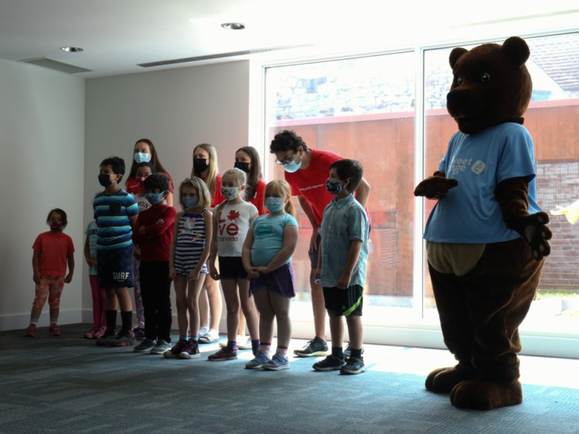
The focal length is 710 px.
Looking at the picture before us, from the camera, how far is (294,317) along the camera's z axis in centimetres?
579

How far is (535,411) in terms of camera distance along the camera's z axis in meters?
3.12

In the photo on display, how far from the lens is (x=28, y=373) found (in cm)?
394

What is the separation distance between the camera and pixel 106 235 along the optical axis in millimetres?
5053

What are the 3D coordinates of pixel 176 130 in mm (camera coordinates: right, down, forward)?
(-1021, -779, 6371)

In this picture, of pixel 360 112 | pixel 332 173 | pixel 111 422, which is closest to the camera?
pixel 111 422

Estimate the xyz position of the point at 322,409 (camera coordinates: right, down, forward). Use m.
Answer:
(0.15, 0.85, 3.11)

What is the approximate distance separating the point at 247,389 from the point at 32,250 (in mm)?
3539

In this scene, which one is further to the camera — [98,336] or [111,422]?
[98,336]

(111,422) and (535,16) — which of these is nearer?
(111,422)

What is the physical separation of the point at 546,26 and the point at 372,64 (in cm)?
138

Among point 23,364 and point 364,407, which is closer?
point 364,407

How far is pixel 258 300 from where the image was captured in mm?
4214

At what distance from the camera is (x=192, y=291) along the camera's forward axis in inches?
180

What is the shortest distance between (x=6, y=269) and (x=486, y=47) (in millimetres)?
4564

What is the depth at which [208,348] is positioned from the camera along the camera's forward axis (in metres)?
4.98

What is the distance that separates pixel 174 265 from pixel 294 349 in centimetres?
103

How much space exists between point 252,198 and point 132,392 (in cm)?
192

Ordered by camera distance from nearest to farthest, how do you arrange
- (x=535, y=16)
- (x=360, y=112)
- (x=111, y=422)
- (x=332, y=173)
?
1. (x=111, y=422)
2. (x=332, y=173)
3. (x=535, y=16)
4. (x=360, y=112)

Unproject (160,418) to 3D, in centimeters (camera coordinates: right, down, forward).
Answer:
(-53, 83, 290)

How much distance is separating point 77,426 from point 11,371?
57.6 inches

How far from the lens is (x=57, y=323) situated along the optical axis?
6.37 m

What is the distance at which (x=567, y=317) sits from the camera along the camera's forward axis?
502cm
